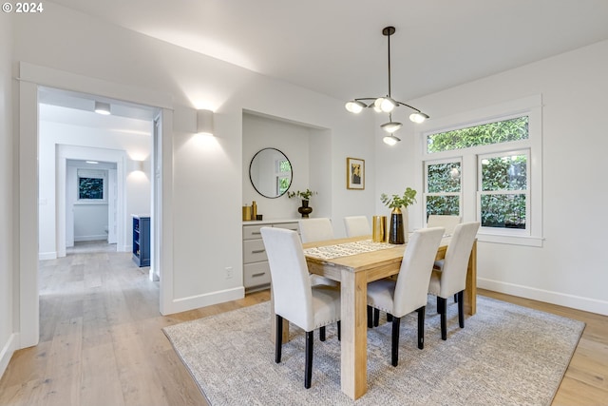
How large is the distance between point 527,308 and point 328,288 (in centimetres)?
236

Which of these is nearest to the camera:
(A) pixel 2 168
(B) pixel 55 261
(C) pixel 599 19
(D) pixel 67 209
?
(A) pixel 2 168

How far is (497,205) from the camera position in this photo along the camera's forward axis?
3.57m

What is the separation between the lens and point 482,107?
11.8 ft

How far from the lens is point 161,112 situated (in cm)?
280

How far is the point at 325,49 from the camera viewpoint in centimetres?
295

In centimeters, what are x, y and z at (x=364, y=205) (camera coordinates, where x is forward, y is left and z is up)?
(475, -103, -5)

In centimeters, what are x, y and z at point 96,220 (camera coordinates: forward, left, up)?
(828, 620, -51)

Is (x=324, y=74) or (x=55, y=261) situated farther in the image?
(x=55, y=261)

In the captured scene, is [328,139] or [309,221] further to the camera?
[328,139]

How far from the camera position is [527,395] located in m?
1.61

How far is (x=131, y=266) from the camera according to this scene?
15.7 ft

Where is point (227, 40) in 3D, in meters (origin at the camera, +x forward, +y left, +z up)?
(2.75, 0.76, 1.61)

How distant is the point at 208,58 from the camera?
3.05 m

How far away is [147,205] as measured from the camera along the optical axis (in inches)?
256

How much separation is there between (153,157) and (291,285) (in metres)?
3.46

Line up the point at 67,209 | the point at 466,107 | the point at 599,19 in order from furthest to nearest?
the point at 67,209
the point at 466,107
the point at 599,19

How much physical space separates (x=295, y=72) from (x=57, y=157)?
5445mm

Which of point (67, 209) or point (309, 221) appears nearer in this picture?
point (309, 221)

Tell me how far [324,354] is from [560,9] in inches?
133

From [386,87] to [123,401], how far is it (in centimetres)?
423

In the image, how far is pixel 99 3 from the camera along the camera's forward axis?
7.32 ft

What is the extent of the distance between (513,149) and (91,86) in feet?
14.8
